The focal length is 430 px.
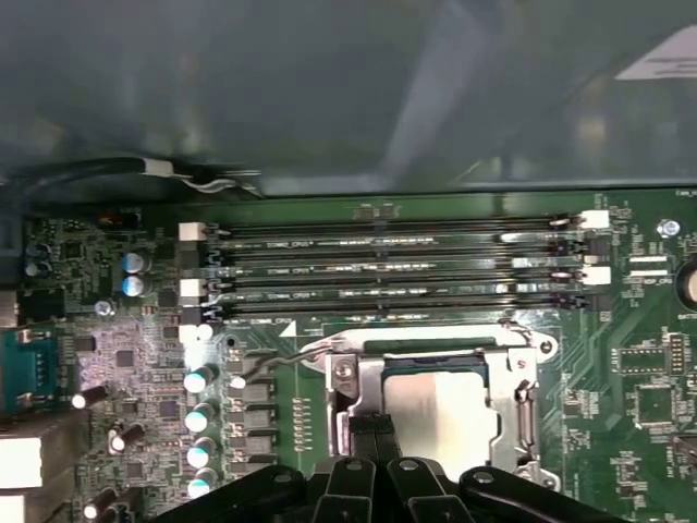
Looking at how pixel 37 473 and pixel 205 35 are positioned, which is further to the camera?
pixel 37 473

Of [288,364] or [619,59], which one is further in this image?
[288,364]

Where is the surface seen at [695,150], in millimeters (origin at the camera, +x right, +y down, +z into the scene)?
(102, -34, 125)

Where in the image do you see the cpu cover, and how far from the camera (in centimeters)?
(347,379), 16.8 centimeters

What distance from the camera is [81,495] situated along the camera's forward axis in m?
0.171

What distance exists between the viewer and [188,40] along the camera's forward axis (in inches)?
2.47

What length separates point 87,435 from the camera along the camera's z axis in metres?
0.171

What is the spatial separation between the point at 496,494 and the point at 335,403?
0.079 meters

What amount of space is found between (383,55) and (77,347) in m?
0.166

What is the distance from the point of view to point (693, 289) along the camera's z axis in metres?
0.169

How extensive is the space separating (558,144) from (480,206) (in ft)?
0.194

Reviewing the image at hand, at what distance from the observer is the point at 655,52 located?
0.209ft

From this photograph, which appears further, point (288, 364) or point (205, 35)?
point (288, 364)

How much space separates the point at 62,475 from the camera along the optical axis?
6.41 inches

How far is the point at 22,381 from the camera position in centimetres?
16.1

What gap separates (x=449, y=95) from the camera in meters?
0.082

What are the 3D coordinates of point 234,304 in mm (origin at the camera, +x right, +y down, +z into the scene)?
(-44, 15, 170)

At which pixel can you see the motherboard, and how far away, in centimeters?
(644,403), 17.5 centimeters
